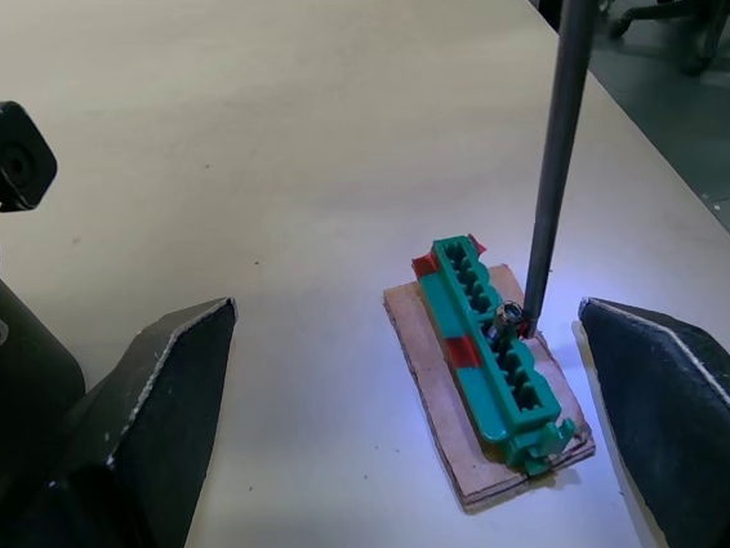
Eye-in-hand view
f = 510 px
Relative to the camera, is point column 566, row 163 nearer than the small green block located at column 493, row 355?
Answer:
Yes.
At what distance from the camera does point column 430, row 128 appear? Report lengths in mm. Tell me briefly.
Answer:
From where the picture was taken, point column 430, row 128 is about 151 millimeters away.
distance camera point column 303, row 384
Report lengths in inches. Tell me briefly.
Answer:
Measured from the camera, point column 303, row 384 is 3.9 inches away.
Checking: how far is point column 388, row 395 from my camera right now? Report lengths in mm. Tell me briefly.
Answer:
Point column 388, row 395 lies at roughly 97 millimeters from the camera.
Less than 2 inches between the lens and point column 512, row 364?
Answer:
No.
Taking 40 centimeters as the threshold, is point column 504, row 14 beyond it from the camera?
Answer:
No.
